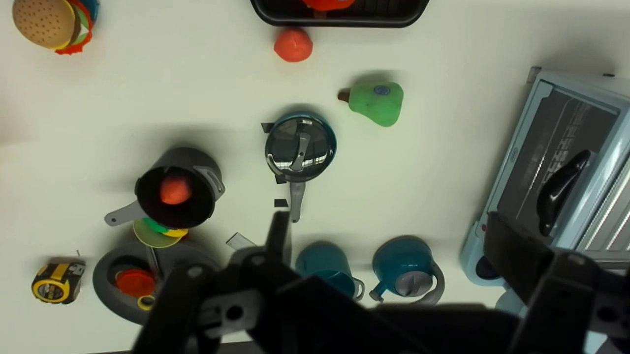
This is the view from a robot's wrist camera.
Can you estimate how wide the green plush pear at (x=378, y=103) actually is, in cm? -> ~5.4 cm
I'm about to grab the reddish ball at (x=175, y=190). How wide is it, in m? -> ~0.048 m
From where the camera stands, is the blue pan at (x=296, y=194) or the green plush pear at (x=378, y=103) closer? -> The green plush pear
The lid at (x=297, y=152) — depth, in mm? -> ~588 mm
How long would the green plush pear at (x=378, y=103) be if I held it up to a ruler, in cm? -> ~7.8 cm
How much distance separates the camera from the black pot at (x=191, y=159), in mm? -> ~548 mm
